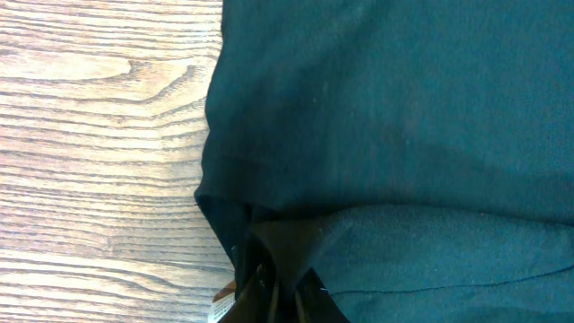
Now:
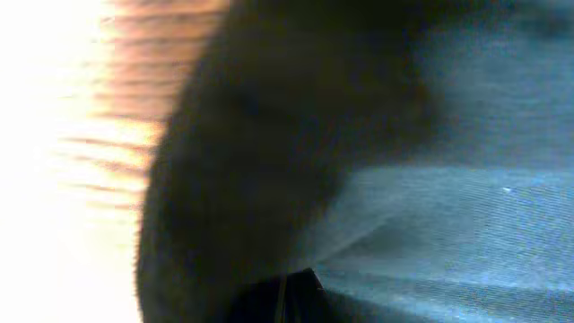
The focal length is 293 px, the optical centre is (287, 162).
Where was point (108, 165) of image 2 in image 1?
[126, 283]
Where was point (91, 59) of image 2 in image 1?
[130, 234]
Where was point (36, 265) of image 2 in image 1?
out of view
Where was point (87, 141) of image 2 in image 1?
[119, 271]
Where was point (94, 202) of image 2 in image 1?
[114, 303]
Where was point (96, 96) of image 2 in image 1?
[129, 250]
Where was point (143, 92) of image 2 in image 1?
[150, 249]
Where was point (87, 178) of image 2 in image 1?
[114, 290]
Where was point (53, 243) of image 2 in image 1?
out of view
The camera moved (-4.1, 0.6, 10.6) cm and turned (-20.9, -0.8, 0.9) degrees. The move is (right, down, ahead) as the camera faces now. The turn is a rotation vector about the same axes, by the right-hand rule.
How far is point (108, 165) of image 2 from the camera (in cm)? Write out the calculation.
Same point in image 1: (126, 283)
Lens distortion: small
Corrected for the turn = (126, 283) rotated by (20.9, 0.8, -0.9) degrees = (144, 172)
Shift in x = 144 - 108 = 36 px
Pixels from centre = 144 - 287 = -143 px
Depth = (focal length * move right - pixels from centre * move ahead) / shift = (293 * (-4.1) - (-143) * 10.6) / 36 = (-1201.3 - (-1515.8)) / 36 = 314.5 / 36 = 8.7 cm
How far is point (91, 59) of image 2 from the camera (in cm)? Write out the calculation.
Same point in image 1: (130, 234)
Lens distortion: small
Corrected for the turn = (130, 234) rotated by (20.9, 0.8, -0.9) degrees = (139, 128)
Shift in y = 128 - 59 = 69 px
Pixels from centre = 128 - 162 = -34 px
Depth = (focal length * move down - pixels from centre * move ahead) / shift = (293 * 0.6 - (-34) * 10.6) / 69 = (175.8 - (-360.4)) / 69 = 536.2 / 69 = 7.8 cm
